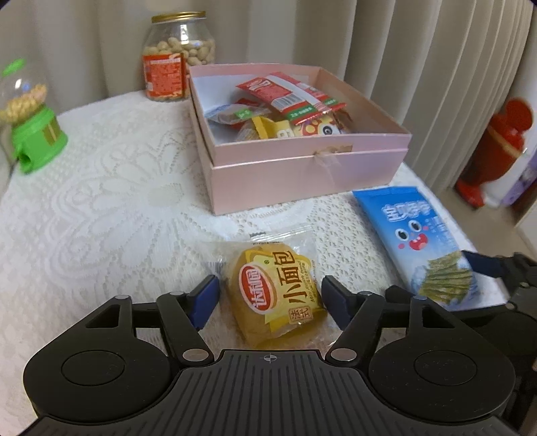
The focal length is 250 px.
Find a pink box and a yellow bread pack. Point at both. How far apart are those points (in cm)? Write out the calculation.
Pink box: pixel (248, 174), depth: about 18.4 cm
Yellow bread pack: pixel (273, 294), depth: about 12.4 cm
Offset across the image: about 7.3 cm
Depth offset = 18.4 - 12.4 = 6.0 cm
Distance = sqrt(offset across the image^2 + depth offset^2) = sqrt(7.3^2 + 6.0^2) = 9.4 cm
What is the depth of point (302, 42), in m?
0.421
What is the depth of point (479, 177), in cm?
108.1
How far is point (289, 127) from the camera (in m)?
0.226
